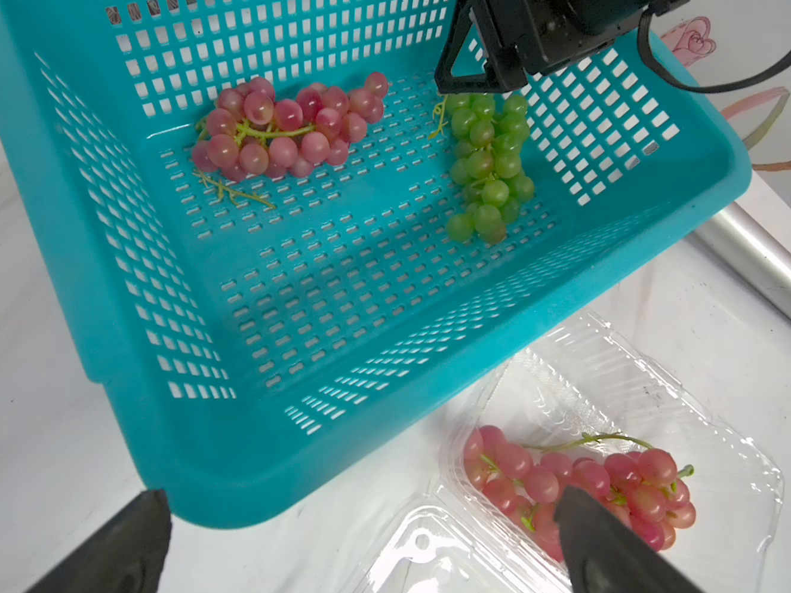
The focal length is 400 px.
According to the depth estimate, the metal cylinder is 32.5 centimeters from the camera.
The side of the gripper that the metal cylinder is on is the right.
